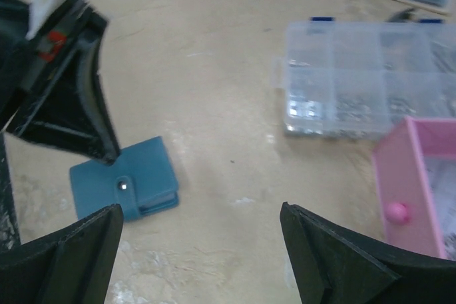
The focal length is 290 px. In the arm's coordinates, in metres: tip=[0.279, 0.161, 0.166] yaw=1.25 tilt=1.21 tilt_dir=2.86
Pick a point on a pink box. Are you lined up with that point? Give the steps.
Pink box: pixel (434, 137)
Going straight down, the gripper lands at: (216, 255)
Gap right in the image ≈ 0.208 m
Gap up in the image ≈ 0.093 m
Image right, in the arm's axes = (cos(yaw), sin(yaw)) = (cos(1.25), sin(1.25)) = (0.315, 0.949)
Image up, in the arm's axes = (-sin(yaw), cos(yaw)) = (-0.949, 0.315)
Move = gap right × image right + gap up × image up = 0.208 × (0.315, 0.949) + 0.093 × (-0.949, 0.315) = (-0.023, 0.227) m
New position = tip + move = (0.279, 0.161) + (-0.023, 0.227) = (0.256, 0.388) m
Distance to move = √((-0.023)² + 0.227²) = 0.228 m
Lined up (within 0.02 m)? 0.228 ≥ 0.02, so no
